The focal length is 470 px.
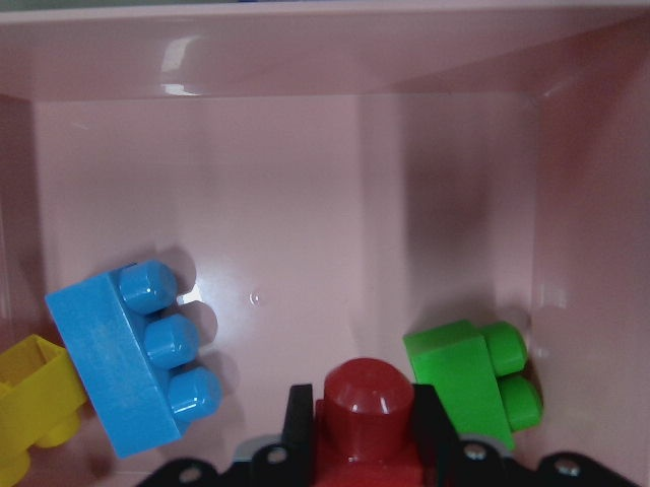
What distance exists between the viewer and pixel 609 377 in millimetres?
198

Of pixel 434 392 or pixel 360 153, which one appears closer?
pixel 434 392

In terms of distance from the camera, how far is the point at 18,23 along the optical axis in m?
0.165

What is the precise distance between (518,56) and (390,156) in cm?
8.0

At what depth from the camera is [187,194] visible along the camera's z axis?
26.4 cm

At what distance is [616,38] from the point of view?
0.179 metres

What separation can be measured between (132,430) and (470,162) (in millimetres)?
230

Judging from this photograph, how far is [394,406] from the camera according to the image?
0.128m

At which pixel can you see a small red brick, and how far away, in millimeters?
(368, 407), 126 millimeters

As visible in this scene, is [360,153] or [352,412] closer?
[352,412]

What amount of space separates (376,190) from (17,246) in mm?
209

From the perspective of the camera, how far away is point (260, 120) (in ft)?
0.846

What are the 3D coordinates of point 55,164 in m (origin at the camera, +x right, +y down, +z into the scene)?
(-0.156, -0.043, 0.265)

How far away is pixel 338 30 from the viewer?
6.92 inches

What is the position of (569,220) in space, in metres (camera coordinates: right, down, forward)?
(0.115, -0.010, 0.226)

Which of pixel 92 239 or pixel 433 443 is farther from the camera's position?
pixel 92 239

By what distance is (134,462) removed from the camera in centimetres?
28.4

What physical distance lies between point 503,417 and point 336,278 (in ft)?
0.368
